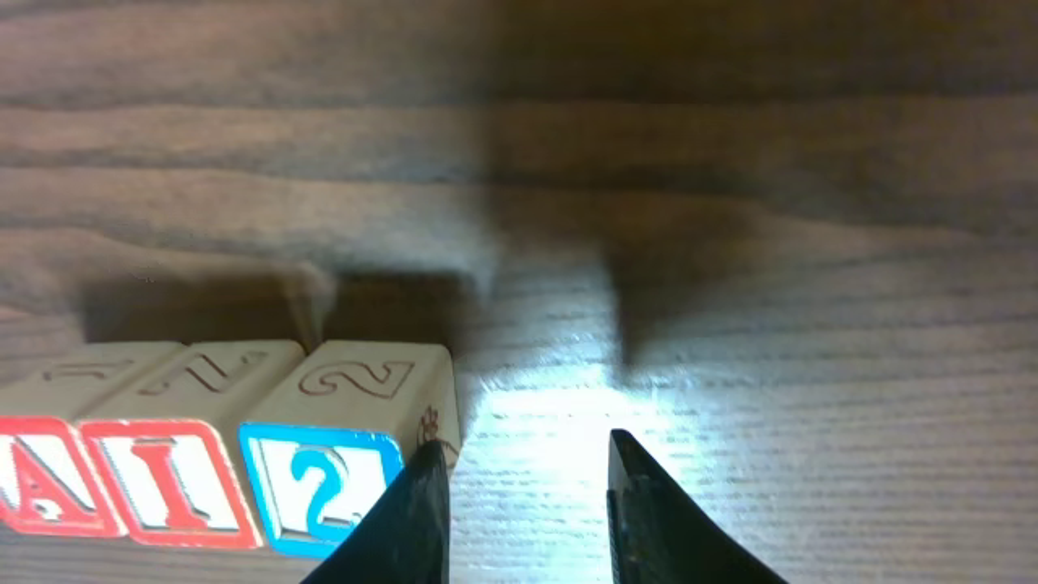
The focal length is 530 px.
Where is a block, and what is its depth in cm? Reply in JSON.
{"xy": [333, 432], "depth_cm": 8.8}
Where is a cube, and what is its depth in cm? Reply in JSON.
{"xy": [55, 503], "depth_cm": 10.4}
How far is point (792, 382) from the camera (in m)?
0.10
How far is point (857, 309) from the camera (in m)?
0.10
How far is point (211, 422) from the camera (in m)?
0.09
